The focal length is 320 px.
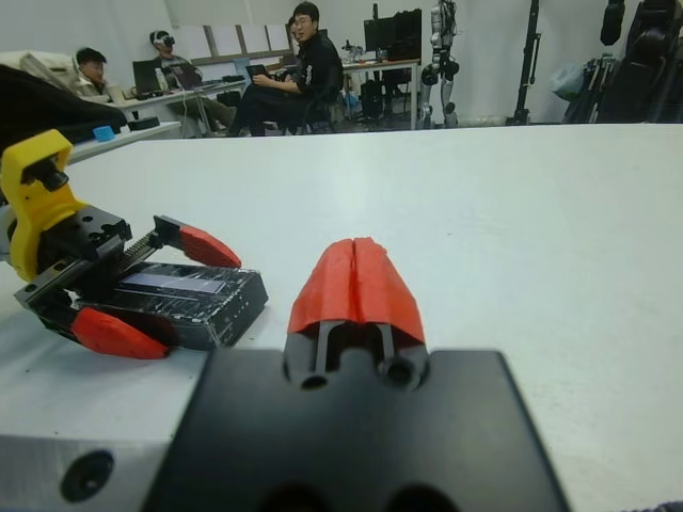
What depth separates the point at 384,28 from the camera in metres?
2.612

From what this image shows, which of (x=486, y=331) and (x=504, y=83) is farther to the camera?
(x=504, y=83)

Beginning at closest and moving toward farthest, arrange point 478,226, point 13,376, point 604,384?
point 604,384 → point 13,376 → point 478,226

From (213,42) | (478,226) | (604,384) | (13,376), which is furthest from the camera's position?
(213,42)

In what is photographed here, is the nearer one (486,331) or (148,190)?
(486,331)

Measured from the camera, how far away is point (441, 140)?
1.718 ft

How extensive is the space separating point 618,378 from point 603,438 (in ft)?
0.119

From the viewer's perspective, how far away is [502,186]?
346mm

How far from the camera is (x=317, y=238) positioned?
286 mm

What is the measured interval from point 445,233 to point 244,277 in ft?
0.556

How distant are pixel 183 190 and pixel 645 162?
0.579 metres

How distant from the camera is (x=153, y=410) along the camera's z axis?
157mm

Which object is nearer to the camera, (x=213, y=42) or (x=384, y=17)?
(x=384, y=17)

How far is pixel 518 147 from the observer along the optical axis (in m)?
0.457

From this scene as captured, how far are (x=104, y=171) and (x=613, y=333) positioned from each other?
732 millimetres

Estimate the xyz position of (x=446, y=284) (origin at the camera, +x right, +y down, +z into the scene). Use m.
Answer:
(0.064, 0.005, 0.215)

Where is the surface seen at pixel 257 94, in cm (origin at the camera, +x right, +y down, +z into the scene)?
(-65.5, -126.6, 221.0)

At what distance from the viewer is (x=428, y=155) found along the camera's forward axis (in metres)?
0.464

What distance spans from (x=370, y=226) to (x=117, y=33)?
12.106 feet

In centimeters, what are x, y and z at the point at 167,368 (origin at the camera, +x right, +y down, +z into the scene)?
(-10.3, 5.2, 17.8)

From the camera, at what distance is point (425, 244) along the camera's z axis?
0.853 ft

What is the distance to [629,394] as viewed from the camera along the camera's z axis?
0.459 feet

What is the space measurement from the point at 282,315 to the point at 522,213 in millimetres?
232
